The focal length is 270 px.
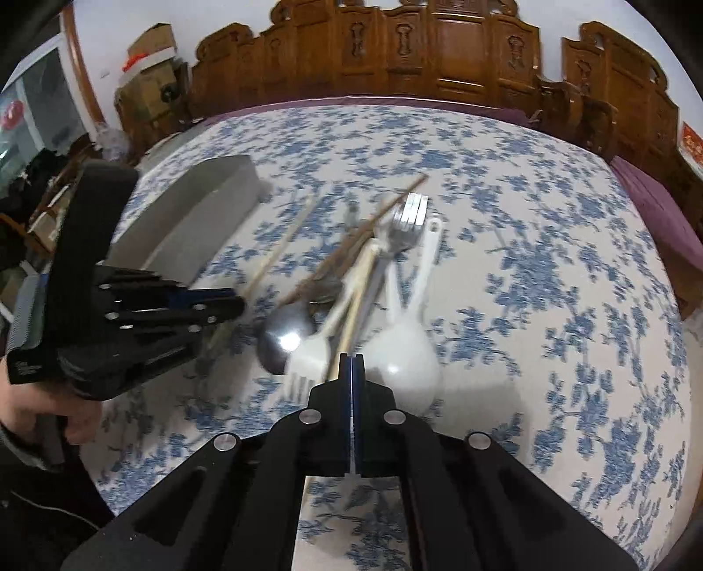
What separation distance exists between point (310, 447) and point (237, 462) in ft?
0.072

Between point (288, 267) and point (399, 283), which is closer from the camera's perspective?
point (399, 283)

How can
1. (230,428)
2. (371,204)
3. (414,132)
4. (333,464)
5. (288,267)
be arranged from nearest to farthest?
(333,464), (230,428), (288,267), (371,204), (414,132)

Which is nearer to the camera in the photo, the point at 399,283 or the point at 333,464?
the point at 333,464

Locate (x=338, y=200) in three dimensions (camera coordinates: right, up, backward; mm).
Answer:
(-12, 104, -283)

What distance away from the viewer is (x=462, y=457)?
0.065 meters

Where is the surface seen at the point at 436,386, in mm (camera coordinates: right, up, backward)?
(52, -54, -152)

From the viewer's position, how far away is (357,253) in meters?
0.227

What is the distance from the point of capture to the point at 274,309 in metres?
0.208

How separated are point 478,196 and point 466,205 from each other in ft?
0.086

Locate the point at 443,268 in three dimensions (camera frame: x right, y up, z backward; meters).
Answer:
(0.076, 0.023, -0.210)

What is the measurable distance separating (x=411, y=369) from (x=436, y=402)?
0.101 ft

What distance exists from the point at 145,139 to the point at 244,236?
1.853 m

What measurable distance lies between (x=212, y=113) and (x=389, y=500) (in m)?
2.096

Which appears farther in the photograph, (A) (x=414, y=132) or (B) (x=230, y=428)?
(A) (x=414, y=132)

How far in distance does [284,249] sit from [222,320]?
9.6cm

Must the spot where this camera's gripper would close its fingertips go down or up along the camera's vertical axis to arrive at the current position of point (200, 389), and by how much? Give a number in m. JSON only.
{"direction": "down", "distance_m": 0.034}

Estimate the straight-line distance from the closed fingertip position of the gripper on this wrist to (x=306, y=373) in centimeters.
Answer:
4.0

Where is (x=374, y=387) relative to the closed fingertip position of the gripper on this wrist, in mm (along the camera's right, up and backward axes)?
(8, 2, 31)

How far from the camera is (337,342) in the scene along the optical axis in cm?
18.1

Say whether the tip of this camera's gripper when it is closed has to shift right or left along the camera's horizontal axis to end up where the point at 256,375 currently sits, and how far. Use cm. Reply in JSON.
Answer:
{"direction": "left", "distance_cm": 6.7}

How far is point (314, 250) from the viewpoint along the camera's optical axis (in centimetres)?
24.1

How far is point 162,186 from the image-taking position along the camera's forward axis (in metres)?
0.434

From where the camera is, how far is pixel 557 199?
0.253m

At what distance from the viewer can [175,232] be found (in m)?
0.206

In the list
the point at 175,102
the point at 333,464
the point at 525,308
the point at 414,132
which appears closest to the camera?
the point at 333,464

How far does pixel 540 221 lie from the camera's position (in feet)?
0.759
